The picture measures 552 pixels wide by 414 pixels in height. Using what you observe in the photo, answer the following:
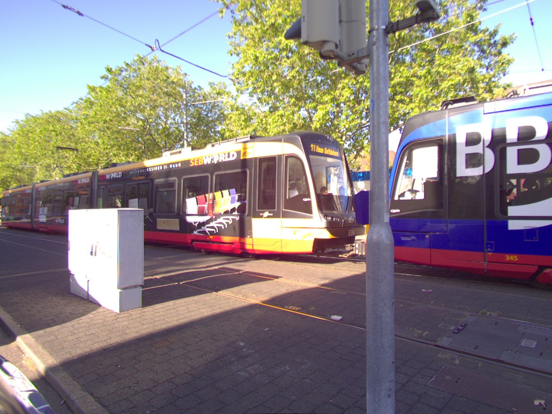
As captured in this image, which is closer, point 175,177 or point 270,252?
point 270,252

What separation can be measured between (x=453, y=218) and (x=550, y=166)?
5.45 ft

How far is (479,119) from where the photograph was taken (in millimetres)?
5954

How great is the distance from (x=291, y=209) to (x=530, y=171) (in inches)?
188

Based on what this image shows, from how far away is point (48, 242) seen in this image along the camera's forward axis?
17760 mm

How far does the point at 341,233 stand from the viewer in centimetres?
773

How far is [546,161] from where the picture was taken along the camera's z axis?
5389 mm

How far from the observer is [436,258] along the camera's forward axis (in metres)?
6.50

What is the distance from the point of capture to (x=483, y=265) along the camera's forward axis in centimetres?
601

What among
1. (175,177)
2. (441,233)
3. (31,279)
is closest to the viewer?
(441,233)

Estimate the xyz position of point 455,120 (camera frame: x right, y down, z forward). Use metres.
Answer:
(3.31, -1.55, 6.23)

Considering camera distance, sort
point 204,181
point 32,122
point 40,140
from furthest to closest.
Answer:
point 32,122 → point 40,140 → point 204,181

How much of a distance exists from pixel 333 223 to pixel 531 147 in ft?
12.8

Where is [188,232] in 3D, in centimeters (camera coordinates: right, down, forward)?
(-280, 78, 1112)

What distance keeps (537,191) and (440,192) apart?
163 centimetres

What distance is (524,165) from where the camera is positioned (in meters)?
5.55

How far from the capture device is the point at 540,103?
17.9 feet

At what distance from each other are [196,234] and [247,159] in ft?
9.63

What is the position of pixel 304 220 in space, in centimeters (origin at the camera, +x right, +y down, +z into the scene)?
(69, 31, 818)

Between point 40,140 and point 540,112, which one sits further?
point 40,140

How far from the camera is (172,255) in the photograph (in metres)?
11.2

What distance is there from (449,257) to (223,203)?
19.6 feet

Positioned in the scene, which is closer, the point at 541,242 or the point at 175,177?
the point at 541,242
